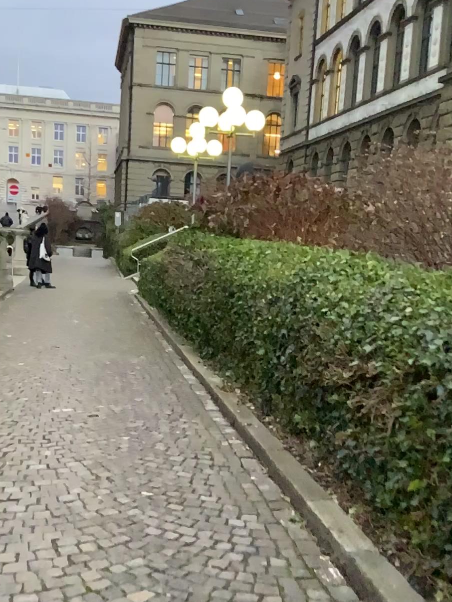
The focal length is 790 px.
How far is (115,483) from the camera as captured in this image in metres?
4.53

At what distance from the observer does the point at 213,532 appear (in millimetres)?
3883

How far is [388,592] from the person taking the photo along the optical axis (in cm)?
313

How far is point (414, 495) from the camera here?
3521mm

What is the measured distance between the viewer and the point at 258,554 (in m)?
3.63

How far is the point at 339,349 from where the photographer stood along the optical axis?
496 centimetres

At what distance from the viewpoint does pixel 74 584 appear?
10.5 feet

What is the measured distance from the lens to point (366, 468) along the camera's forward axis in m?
4.16

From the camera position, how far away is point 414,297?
456cm
